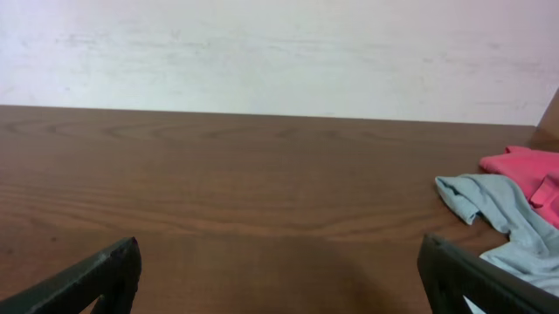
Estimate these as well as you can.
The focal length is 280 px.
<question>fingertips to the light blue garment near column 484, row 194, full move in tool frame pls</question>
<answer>0.258 meters right, 0.119 meters down, 0.229 meters forward.</answer>
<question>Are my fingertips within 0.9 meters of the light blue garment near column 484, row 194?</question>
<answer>Yes.</answer>
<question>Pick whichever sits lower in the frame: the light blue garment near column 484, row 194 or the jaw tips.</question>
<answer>The jaw tips.</answer>
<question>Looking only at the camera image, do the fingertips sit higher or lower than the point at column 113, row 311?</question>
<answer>Higher.</answer>
